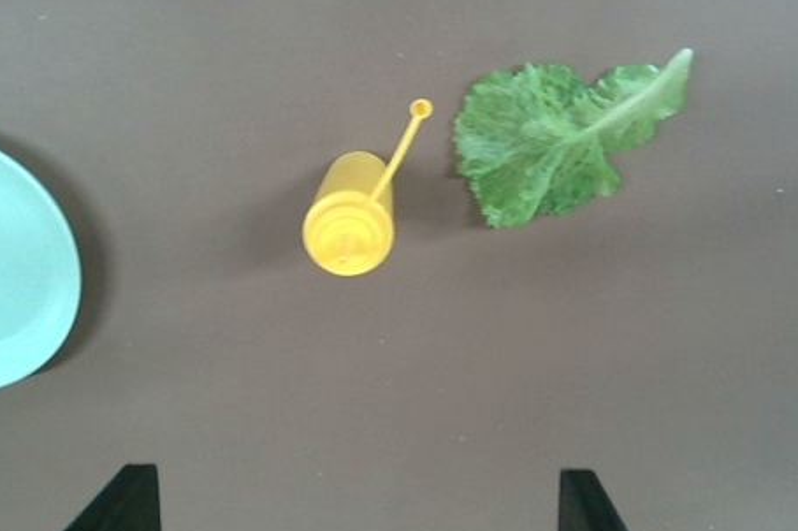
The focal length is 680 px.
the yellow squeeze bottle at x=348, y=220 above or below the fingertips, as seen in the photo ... above
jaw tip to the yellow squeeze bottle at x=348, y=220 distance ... 8 in
